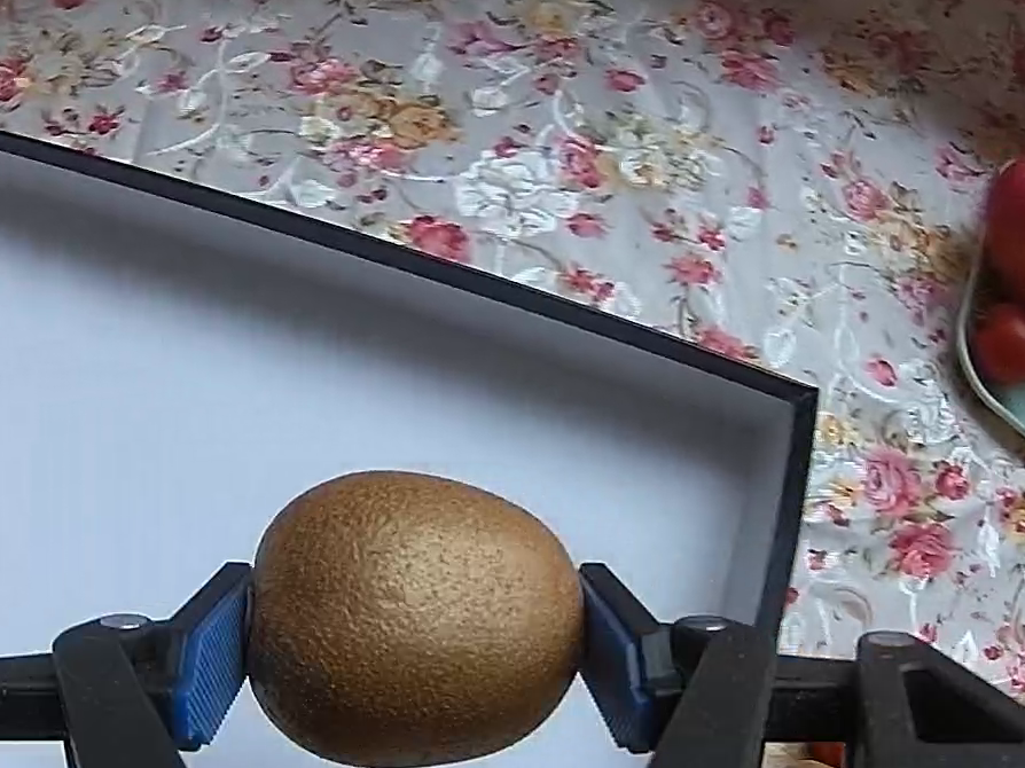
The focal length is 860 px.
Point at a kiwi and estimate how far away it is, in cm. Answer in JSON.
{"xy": [415, 626], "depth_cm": 11.6}
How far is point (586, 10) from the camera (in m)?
0.345
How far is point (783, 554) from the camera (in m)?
0.230
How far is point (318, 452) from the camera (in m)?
0.265
